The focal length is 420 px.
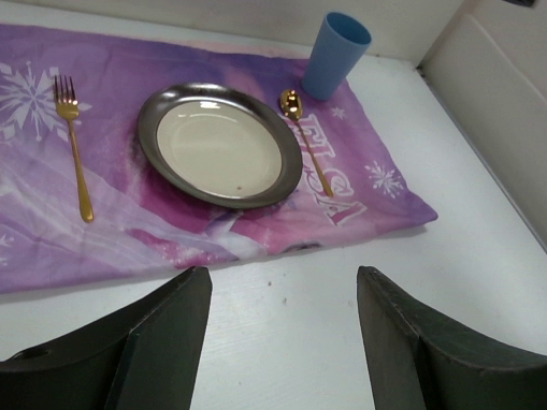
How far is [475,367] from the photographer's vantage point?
0.052 m

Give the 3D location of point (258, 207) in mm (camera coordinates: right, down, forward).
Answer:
(-18, 4, 519)

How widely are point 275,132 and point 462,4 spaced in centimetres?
60.4

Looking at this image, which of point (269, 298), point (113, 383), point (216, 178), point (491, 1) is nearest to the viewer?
point (113, 383)

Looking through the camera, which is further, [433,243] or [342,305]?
[433,243]

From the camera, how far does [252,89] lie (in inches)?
27.20

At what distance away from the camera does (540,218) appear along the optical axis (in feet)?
2.659

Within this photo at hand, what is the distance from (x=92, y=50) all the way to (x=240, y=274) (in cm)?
38.2

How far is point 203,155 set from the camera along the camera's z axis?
0.562 meters

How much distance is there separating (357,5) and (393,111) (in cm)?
21.4

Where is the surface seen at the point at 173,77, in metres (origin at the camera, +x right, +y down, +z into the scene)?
(-0.146, -0.186, 0.635)

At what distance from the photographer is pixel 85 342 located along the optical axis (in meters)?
0.081

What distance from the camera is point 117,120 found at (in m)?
0.549

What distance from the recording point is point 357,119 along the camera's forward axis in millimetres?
756

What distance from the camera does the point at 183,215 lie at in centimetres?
49.7

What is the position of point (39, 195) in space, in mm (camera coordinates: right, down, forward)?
(-244, -9, 451)

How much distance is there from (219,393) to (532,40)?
86.0cm

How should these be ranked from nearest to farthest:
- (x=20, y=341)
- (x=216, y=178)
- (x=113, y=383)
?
(x=113, y=383) < (x=20, y=341) < (x=216, y=178)

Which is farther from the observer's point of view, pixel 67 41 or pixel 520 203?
pixel 520 203

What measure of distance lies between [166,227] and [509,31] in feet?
2.638

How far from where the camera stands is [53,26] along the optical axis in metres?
0.621

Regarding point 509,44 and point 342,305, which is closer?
point 342,305

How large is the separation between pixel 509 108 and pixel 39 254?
2.886ft
